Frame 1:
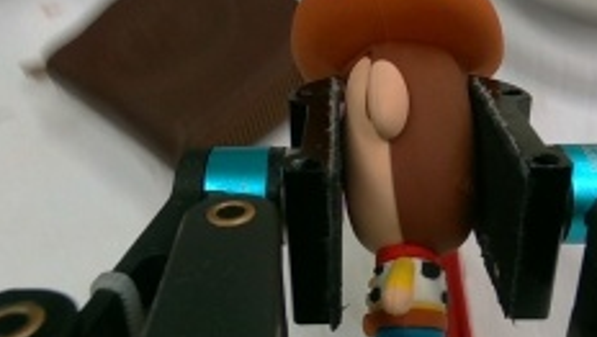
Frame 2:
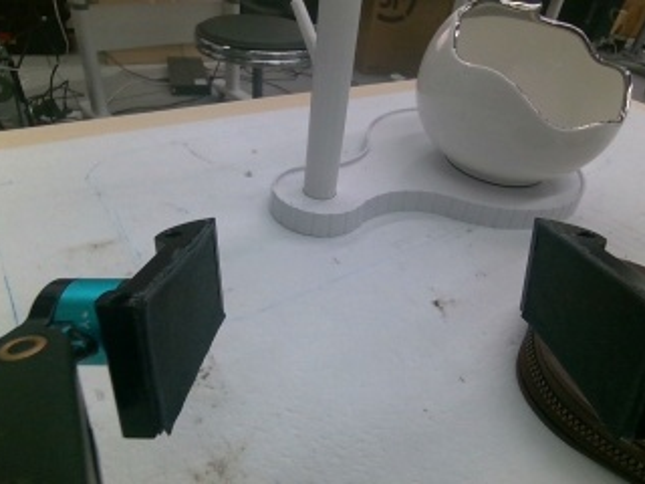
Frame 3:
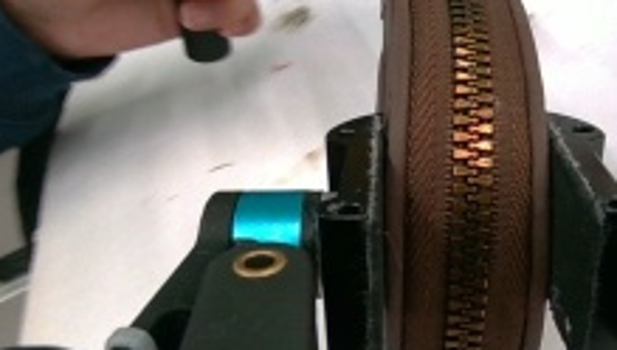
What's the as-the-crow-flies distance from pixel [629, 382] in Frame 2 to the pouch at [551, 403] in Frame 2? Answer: The real-world distance between pixel [629, 382] in Frame 2 and the pouch at [551, 403] in Frame 2 is approximately 111 millimetres.
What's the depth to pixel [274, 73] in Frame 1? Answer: Seen from the camera, pixel [274, 73] in Frame 1 lies at a depth of 205 millimetres.
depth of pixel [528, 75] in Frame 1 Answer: The range from the camera to pixel [528, 75] in Frame 1 is 200 millimetres.
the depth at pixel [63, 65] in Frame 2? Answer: The distance from the camera to pixel [63, 65] in Frame 2 is 1842 millimetres.
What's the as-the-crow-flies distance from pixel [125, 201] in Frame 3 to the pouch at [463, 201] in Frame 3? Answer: The distance separating pixel [125, 201] in Frame 3 and the pouch at [463, 201] in Frame 3 is roughly 250 millimetres.
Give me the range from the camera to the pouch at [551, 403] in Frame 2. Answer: Measured from the camera, the pouch at [551, 403] in Frame 2 is 169 millimetres away.
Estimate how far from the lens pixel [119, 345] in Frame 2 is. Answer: As far as I can tell, pixel [119, 345] in Frame 2 is 68 millimetres from the camera.
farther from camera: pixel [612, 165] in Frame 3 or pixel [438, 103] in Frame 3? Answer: Seen from the camera, of pixel [612, 165] in Frame 3 and pixel [438, 103] in Frame 3 the further one is pixel [612, 165] in Frame 3.
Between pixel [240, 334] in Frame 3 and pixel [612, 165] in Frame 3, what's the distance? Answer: Measured point to point, pixel [240, 334] in Frame 3 and pixel [612, 165] in Frame 3 are 169 millimetres apart.
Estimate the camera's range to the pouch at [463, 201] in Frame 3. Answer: From the lens, the pouch at [463, 201] in Frame 3 is about 91 millimetres away.
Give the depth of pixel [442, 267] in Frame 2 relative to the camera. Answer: The z-distance from the camera to pixel [442, 267] in Frame 2 is 244 millimetres.
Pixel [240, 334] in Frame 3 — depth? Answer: Pixel [240, 334] in Frame 3 sits 64 millimetres from the camera.
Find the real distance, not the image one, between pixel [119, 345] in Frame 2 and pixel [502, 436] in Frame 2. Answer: Pixel [119, 345] in Frame 2 and pixel [502, 436] in Frame 2 are 153 millimetres apart.
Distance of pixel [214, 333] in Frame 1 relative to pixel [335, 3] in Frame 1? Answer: The distance separating pixel [335, 3] in Frame 1 and pixel [214, 333] in Frame 1 is roughly 80 millimetres.
